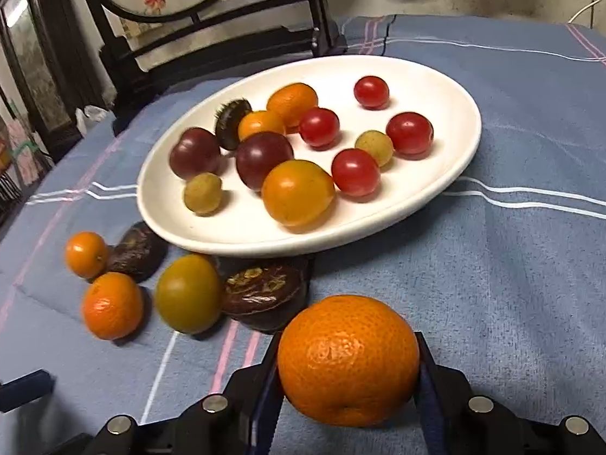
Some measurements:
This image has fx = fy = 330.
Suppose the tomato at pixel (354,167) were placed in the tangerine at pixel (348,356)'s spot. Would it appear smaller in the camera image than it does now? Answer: no
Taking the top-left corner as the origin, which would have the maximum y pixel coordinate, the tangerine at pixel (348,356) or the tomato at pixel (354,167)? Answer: the tangerine
